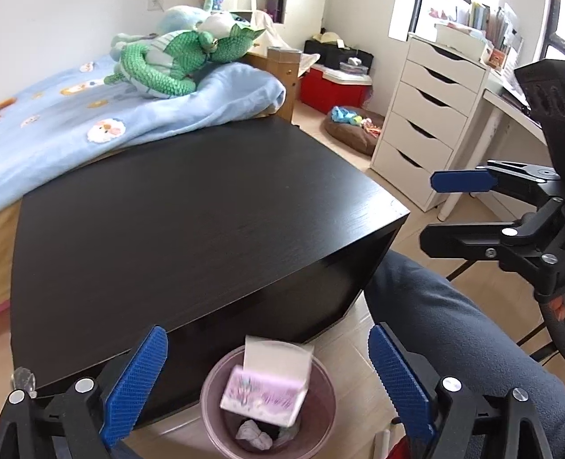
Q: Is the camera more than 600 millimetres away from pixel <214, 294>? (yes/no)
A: No
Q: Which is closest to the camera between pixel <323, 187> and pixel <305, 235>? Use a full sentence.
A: Between pixel <323, 187> and pixel <305, 235>, the one more in the foreground is pixel <305, 235>.
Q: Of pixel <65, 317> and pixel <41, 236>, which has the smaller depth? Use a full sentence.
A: Looking at pixel <65, 317> and pixel <41, 236>, the camera sits closer to pixel <65, 317>.
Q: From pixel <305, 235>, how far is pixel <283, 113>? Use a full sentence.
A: From pixel <305, 235> to pixel <283, 113> it is 426 millimetres.
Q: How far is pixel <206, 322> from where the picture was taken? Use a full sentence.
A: The scene depth at pixel <206, 322> is 259 millimetres.
